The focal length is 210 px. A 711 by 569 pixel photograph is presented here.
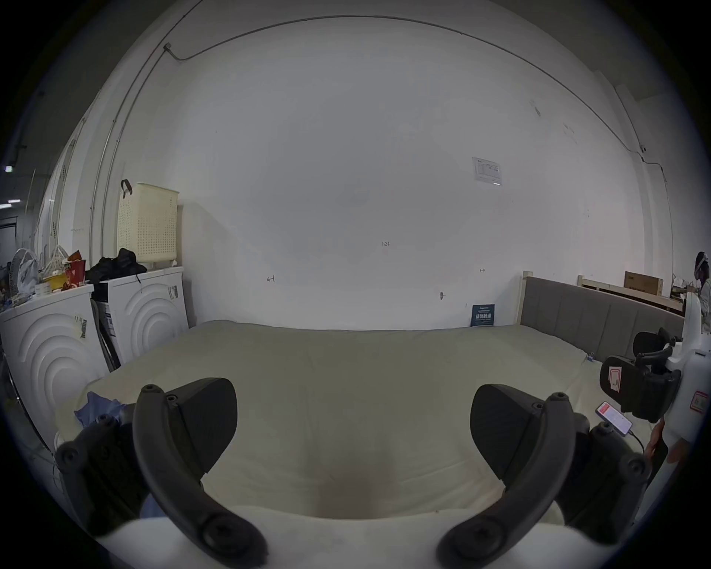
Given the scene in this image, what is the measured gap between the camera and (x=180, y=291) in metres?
0.984

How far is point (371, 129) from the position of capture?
1.002 m

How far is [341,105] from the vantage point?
97.3 centimetres

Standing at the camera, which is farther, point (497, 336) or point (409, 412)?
point (497, 336)

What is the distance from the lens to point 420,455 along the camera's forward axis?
0.332 meters

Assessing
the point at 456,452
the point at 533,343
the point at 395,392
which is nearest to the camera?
the point at 456,452

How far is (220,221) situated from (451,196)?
1387 mm

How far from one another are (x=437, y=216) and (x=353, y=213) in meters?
0.469

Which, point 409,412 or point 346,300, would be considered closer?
point 409,412

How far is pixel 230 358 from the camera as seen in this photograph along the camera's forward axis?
703mm

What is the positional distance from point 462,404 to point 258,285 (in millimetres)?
1129

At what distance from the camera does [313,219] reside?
1081mm

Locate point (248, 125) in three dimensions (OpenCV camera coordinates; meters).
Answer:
(-0.697, -1.034, 0.982)

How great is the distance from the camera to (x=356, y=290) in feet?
3.725

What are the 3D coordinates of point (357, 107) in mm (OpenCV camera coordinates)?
(10, -1079, 976)

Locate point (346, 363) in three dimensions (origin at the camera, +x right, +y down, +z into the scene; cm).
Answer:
(-3.7, 28.9, 74.4)

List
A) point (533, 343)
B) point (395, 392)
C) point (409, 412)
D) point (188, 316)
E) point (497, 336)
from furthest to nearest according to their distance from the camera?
1. point (188, 316)
2. point (497, 336)
3. point (533, 343)
4. point (395, 392)
5. point (409, 412)

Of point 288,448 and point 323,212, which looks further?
point 323,212

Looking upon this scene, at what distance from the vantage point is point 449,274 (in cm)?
112.7

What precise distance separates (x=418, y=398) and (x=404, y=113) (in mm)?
1448

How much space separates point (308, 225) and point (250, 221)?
1.165 feet

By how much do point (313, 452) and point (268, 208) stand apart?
3.740ft

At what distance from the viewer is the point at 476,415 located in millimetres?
76
